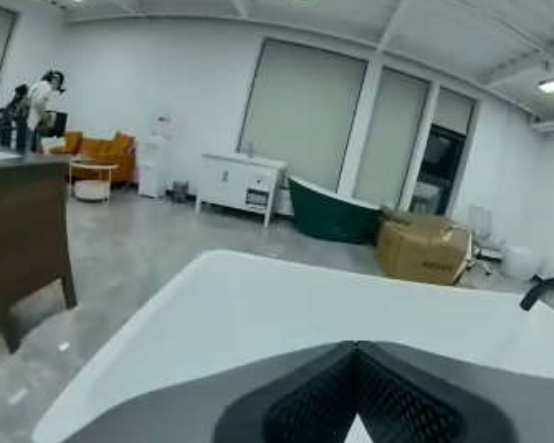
1. How far does the surface at (374,128) lie from the point of view of this shot?
3.38m.
2. Is the surface at (138,361) nearer the camera than the surface at (478,58), or is it the reverse?
The surface at (138,361).
3. Which is more close to camera, the surface at (260,19) or the surface at (192,235)?
The surface at (192,235).
4. Depth estimate for the surface at (234,194), please.
3.31m.
5. What depth does the camera see the surface at (503,266) at?
2.65m.
6. The surface at (260,19) and the surface at (478,58): distance?
3.09m.
